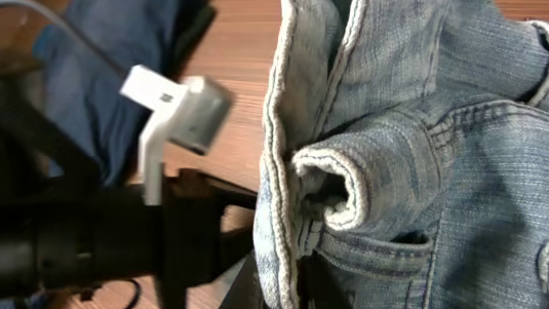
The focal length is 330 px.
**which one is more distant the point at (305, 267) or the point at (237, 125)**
The point at (237, 125).

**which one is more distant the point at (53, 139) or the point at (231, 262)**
The point at (231, 262).

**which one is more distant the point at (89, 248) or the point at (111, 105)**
The point at (111, 105).

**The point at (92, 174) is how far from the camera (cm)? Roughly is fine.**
19 centimeters.

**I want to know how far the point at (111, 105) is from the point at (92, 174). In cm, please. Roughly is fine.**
21 centimeters.

